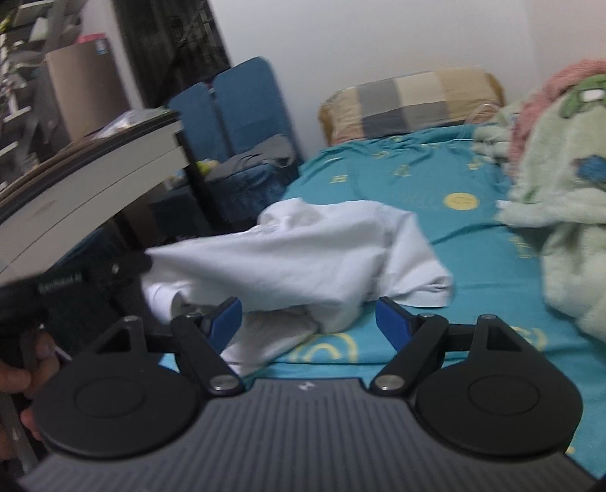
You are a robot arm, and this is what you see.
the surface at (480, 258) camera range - 350 millimetres.
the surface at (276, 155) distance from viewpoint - 1187 millimetres.
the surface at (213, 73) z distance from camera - 1444 millimetres.
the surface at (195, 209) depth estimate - 1241 millimetres.
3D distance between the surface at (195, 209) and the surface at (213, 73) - 892 millimetres.
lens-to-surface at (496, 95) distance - 830 millimetres.
